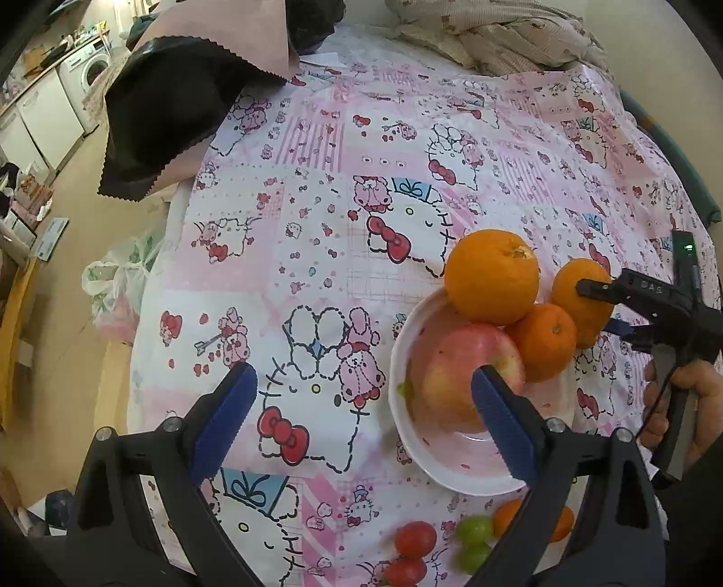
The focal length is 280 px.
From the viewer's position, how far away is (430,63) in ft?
1.950

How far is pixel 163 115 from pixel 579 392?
23.06 inches

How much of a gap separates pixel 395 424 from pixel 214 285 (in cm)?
20.0

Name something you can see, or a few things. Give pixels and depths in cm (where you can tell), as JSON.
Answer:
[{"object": "crumpled blanket", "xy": [497, 35]}, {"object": "red apple", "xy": [457, 375], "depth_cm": 16.7}, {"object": "white bowl", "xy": [406, 433], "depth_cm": 18.2}, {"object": "smaller orange", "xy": [542, 340], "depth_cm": 18.2}, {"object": "plastic bag", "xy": [113, 289]}]

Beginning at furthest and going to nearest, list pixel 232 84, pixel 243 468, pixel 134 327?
1. pixel 134 327
2. pixel 232 84
3. pixel 243 468

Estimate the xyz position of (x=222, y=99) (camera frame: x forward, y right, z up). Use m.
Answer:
(0.263, -0.183, 0.246)

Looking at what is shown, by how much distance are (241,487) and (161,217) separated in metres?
0.897

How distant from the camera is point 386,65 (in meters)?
0.540

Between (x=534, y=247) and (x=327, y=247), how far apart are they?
0.258 metres

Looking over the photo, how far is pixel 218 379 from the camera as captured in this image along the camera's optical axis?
197 mm

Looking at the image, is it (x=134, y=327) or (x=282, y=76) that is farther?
(x=134, y=327)

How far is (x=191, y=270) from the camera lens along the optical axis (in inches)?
9.30

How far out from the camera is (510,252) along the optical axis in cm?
18.6

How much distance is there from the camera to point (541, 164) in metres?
0.380

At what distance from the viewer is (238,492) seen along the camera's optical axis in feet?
0.504

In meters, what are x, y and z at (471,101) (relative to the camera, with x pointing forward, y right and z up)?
(0.469, 0.234, 0.406)

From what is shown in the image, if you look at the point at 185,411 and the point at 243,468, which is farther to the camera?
the point at 185,411

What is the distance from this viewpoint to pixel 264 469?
0.540ft
